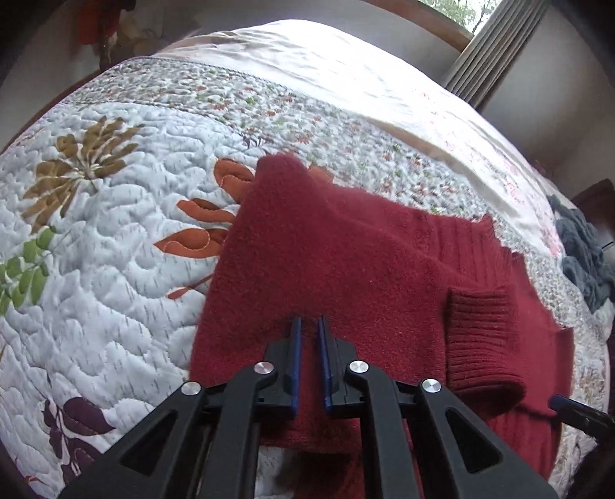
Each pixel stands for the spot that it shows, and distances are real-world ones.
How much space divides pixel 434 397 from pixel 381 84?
0.62 m

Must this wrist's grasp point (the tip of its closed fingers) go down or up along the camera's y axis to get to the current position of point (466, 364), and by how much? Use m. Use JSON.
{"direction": "down", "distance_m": 0.032}

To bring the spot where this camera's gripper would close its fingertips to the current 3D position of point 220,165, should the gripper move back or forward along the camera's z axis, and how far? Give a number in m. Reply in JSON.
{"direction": "forward", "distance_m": 0.023}

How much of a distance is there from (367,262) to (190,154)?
0.15 meters

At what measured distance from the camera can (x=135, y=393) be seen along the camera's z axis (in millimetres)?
72

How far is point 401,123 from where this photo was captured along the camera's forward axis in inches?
13.26

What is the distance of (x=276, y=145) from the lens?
0.19m

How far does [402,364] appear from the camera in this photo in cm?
12.0

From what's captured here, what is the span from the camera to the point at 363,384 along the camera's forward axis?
0.07m

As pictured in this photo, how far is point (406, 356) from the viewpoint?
0.403ft

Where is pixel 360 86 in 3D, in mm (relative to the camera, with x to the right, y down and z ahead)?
(112, -370, 389)

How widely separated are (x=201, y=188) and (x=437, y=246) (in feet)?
0.65

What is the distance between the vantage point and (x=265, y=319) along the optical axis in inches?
4.36

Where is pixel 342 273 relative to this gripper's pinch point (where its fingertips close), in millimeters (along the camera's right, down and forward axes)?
(20, -28, 4)

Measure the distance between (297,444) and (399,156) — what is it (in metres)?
0.32

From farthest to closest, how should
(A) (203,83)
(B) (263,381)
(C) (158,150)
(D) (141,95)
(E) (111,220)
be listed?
(A) (203,83) > (D) (141,95) > (C) (158,150) > (E) (111,220) > (B) (263,381)

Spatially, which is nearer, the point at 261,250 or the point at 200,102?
the point at 261,250

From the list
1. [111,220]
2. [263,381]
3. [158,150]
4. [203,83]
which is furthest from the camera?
[203,83]

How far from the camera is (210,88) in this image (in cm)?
21.1

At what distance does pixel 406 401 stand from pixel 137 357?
0.11 meters

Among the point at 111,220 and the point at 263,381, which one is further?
the point at 111,220

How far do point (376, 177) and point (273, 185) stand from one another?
0.452 ft

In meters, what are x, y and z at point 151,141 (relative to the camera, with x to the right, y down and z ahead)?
(-0.122, -0.094, 0.137)

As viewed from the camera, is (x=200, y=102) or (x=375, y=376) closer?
(x=375, y=376)

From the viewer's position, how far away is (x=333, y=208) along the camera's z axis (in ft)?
0.52

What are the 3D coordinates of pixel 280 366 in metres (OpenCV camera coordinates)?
(-0.010, 0.039, 0.081)

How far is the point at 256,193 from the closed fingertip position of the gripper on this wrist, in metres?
0.08
